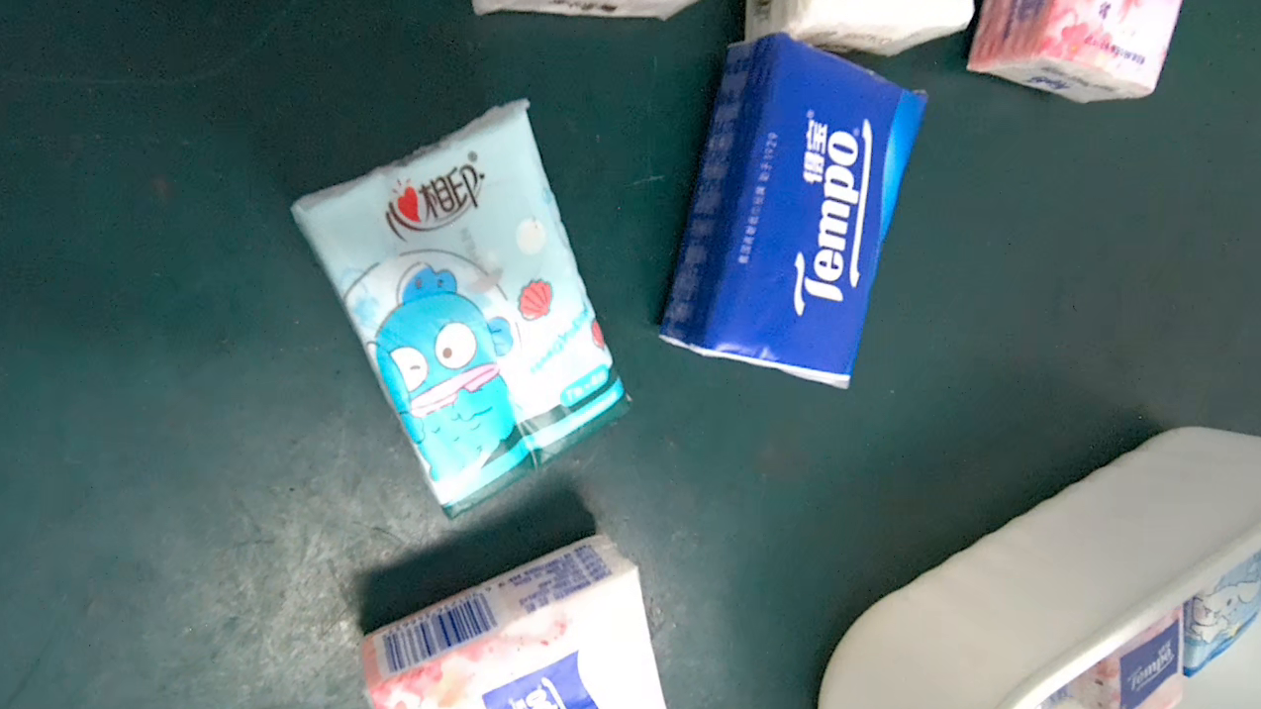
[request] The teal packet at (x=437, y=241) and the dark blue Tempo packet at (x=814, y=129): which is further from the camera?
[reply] dark blue Tempo packet
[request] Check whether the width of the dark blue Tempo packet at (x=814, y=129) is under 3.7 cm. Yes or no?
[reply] No.
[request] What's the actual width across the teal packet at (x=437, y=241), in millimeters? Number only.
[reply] 48
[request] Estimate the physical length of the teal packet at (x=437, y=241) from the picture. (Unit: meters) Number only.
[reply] 0.069
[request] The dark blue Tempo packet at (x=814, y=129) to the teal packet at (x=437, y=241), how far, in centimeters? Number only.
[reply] 9.5
